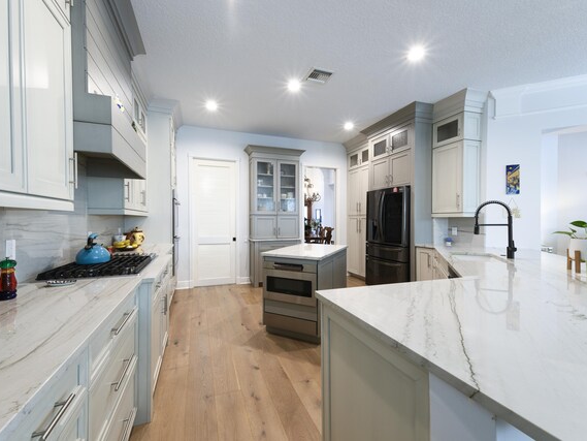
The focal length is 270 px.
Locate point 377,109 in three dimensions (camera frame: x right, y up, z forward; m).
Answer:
(1.18, 1.57, 3.87)

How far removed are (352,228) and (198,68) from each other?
12.4ft

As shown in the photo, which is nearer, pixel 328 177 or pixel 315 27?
pixel 315 27

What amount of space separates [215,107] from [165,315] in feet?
9.03

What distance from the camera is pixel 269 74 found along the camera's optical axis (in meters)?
2.88

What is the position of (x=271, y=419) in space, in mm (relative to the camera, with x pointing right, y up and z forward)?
(-136, -1207, 1622)

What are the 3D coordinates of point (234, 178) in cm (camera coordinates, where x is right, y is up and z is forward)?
(-105, 75, 470)

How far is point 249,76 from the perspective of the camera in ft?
9.56

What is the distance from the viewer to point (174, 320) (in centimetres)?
306

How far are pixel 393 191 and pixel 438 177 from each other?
0.59 metres

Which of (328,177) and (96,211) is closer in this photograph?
(96,211)

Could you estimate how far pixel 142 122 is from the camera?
122 inches

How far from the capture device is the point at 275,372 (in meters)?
2.10

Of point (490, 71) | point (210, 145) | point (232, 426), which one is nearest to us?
point (232, 426)

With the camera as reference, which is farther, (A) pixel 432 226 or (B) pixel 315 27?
(A) pixel 432 226

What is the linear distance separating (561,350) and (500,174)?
3448 mm

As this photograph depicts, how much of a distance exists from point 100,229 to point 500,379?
2958mm

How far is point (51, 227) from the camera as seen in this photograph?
5.18 feet

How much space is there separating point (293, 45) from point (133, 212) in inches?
83.7

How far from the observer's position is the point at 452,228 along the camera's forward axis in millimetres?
3827

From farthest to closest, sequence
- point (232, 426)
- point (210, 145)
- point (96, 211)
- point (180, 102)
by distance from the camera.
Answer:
1. point (210, 145)
2. point (180, 102)
3. point (96, 211)
4. point (232, 426)

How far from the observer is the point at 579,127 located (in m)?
3.17

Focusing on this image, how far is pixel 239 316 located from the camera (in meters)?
3.21
